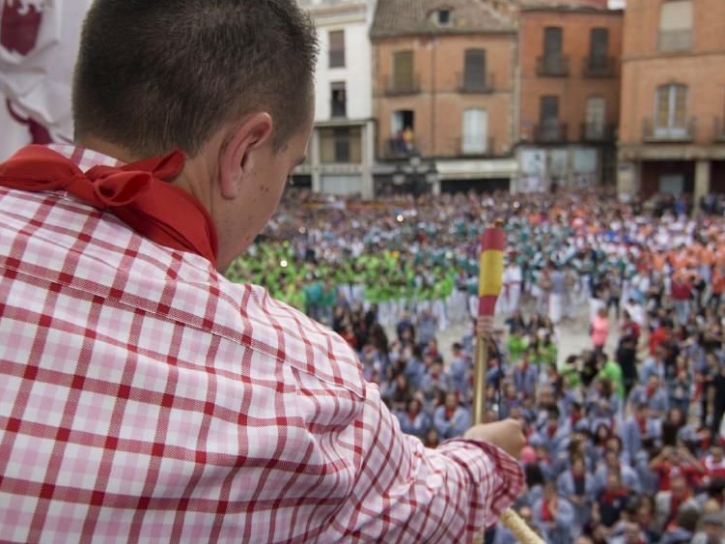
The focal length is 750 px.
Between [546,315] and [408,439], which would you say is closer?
[408,439]

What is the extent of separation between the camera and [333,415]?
107 centimetres

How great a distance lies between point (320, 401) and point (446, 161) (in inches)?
1310

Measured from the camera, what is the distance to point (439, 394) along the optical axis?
9.40 m

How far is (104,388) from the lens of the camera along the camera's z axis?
895 millimetres

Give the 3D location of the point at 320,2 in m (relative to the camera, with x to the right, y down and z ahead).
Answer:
(-1.96, -12.41, 34.55)

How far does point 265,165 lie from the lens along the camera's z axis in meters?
1.21

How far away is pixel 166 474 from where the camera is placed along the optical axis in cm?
88

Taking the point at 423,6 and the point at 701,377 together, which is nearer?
the point at 701,377

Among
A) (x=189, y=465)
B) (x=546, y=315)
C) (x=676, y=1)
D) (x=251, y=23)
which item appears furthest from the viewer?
(x=676, y=1)

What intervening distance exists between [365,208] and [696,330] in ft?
64.2

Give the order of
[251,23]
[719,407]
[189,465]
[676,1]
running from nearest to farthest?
[189,465]
[251,23]
[719,407]
[676,1]

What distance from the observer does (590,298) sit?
16367mm

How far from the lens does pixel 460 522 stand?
1.37 m

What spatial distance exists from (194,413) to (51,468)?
172 millimetres

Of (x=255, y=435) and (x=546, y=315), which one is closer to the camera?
(x=255, y=435)

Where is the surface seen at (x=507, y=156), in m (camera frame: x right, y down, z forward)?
(6.51, -5.21, 33.83)

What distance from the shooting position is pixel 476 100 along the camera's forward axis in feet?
111

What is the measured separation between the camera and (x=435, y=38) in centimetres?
3328

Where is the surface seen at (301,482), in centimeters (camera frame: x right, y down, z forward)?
(-8, 28, 101)

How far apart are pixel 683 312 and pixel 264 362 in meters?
15.0

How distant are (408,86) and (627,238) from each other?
15.9 meters

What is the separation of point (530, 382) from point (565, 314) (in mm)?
6137
